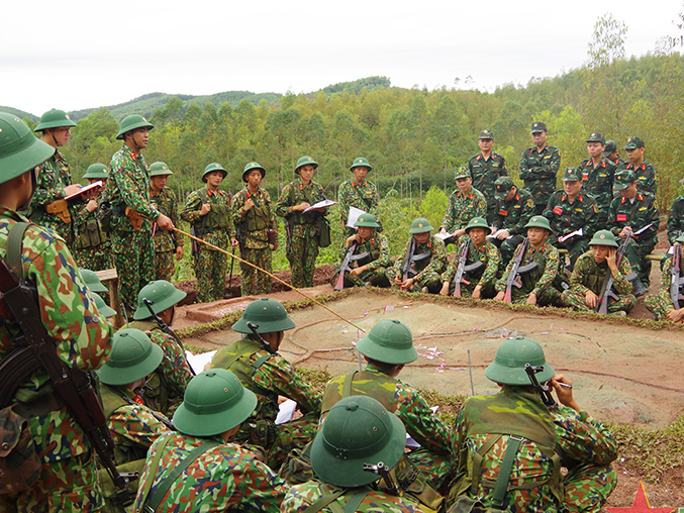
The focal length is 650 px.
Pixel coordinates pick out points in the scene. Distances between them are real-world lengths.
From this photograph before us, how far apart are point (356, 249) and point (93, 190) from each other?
4.27m

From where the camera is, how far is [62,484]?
2427mm

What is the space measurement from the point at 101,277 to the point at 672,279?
633 cm

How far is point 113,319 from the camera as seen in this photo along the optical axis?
6396 mm

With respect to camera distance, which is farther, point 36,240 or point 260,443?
point 260,443

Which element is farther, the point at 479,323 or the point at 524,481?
the point at 479,323

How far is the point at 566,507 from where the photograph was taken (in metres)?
3.45

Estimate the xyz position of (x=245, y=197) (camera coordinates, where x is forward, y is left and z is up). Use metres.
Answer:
(9.63, 1.45, 0.89)

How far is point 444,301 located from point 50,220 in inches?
187

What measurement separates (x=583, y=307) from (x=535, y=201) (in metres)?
3.65

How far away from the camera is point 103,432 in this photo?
2582 mm

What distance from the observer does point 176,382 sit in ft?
13.9

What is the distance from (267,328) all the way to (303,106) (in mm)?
39670

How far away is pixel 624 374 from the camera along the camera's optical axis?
570 cm

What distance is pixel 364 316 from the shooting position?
8.01 metres

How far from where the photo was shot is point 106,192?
7.69 m

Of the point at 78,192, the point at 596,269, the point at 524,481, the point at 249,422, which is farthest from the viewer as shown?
the point at 596,269

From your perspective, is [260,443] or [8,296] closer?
[8,296]

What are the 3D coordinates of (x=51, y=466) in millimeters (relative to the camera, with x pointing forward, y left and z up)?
(2390, 1076, -774)

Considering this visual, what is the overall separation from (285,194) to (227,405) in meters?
7.37

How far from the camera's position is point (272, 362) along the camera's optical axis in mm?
3926

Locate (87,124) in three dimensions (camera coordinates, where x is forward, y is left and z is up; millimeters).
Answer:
(30261, 12031, 6238)

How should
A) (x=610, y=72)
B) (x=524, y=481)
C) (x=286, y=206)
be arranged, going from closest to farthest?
(x=524, y=481) → (x=286, y=206) → (x=610, y=72)
